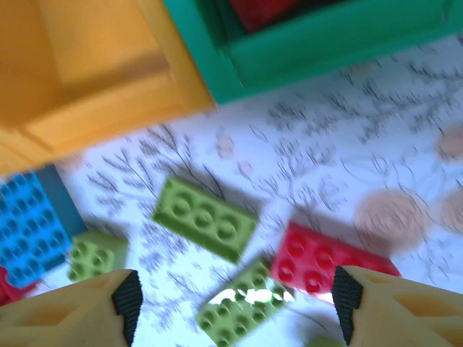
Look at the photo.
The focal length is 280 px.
Operator: If the red brick located at column 325, row 256 were knocked directly away from the blue brick located at column 29, row 217, would it slide toward the right or left edge of the picture?
Robot: right
Operator: If the image were rotated 90 degrees clockwise, would the lime green brick located at column 205, row 219 be below or above the red brick located at column 325, row 256?
Robot: above
Operator: For a vector drawn from the lime green brick located at column 205, row 219 to the blue brick located at column 29, row 217 in image coordinates, does its horizontal component point left or right?
Robot: left
Operator: Would the test x < width / 2 evaluate to true for the green plastic bin located at column 325, row 43?
Robot: no
Operator: In a right-to-left scan of the image, is the green plastic bin located at column 325, row 43 met before or after the midpoint?
Robot: before
